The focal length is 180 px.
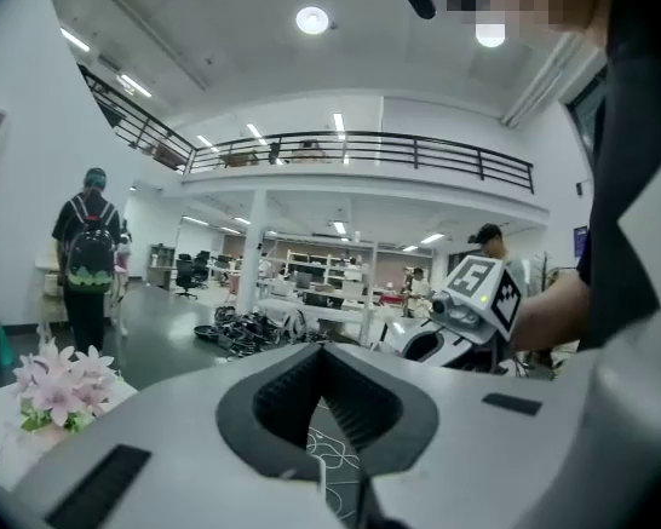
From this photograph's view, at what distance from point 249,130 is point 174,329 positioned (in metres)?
6.392

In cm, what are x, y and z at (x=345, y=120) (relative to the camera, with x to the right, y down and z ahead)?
(50.4, -425.3, 449.5)

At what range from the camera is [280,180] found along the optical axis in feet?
9.466

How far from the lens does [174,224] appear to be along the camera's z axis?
4.289 m

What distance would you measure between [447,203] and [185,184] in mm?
5275

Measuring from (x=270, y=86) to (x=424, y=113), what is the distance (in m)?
3.496

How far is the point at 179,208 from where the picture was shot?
4.357m

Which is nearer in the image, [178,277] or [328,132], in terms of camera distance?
[328,132]

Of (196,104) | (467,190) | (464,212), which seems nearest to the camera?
(467,190)

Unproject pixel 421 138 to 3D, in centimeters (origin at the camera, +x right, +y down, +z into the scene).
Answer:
(170.8, -226.8, 273.1)

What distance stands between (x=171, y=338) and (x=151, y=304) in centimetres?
146.8

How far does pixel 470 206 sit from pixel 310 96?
3902 millimetres

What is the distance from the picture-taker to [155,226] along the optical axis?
3.628m

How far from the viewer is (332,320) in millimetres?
2792

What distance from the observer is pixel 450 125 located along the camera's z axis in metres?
2.808

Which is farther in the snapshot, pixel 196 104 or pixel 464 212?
pixel 196 104

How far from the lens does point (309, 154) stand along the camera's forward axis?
3.114m

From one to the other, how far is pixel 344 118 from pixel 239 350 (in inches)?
237.51

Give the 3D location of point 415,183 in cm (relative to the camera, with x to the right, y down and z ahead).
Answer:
(135.1, -125.1, 257.3)

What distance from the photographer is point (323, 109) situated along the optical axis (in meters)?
4.173

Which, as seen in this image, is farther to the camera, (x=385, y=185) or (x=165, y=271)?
(x=165, y=271)

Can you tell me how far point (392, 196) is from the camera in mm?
2642

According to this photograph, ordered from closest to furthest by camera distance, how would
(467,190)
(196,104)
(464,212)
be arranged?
(467,190), (464,212), (196,104)
